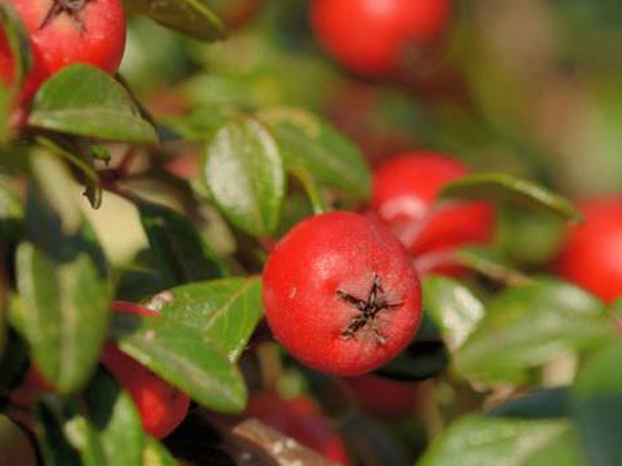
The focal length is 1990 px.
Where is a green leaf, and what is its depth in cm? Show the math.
Location: (60, 279)
Edge pixels: (47, 154), (71, 391)
Size in pixels = √((71 − 47)² + (391 − 154)²) = 238 px
Physical size ≈ 1.0 cm
Depth = focal length × physical size / size in pixels = 1990 × 1.0 / 238 = 8.4 cm
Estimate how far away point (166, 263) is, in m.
0.11
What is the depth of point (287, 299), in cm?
10.1
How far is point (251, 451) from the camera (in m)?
0.10
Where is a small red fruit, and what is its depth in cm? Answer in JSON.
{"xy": [342, 294], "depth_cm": 9.8}
